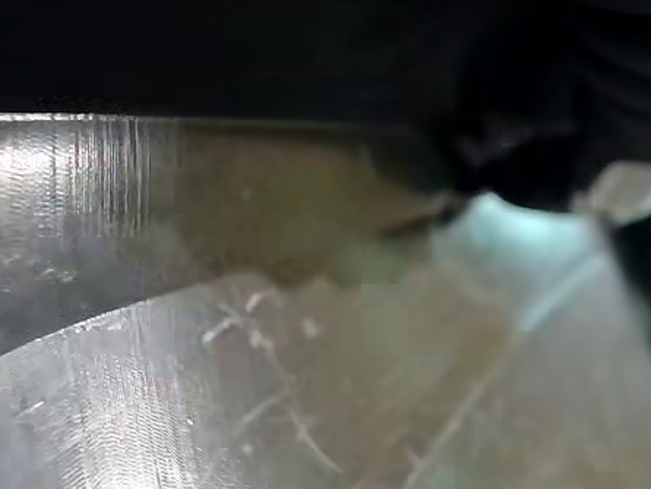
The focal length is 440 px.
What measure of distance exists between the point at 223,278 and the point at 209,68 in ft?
0.099

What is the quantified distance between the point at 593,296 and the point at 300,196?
0.334 ft

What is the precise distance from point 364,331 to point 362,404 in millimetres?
12

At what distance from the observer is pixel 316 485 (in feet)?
0.202

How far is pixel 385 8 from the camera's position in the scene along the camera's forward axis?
70 millimetres

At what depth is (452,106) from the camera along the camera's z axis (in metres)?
0.095

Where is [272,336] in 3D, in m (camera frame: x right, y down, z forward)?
(-0.008, 0.014, 0.066)

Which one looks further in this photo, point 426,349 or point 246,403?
point 426,349

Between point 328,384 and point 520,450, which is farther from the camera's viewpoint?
point 520,450

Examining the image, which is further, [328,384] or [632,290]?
[632,290]

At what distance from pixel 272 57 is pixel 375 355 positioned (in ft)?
0.169

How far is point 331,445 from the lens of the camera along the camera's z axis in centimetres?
6.5

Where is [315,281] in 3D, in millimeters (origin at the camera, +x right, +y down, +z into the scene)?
(-2, 6, 74)

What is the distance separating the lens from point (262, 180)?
0.238 feet

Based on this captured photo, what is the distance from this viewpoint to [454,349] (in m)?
0.090

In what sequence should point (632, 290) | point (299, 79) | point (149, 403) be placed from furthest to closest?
1. point (632, 290)
2. point (299, 79)
3. point (149, 403)

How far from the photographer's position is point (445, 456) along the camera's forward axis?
0.083 metres

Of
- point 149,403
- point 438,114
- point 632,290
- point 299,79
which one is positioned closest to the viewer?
point 149,403

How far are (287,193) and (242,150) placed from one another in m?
0.010

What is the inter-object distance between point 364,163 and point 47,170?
0.054 metres

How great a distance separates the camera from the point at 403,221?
0.092 metres

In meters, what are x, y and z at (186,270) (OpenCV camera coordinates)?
(-0.019, 0.004, 0.061)

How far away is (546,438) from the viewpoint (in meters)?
0.101
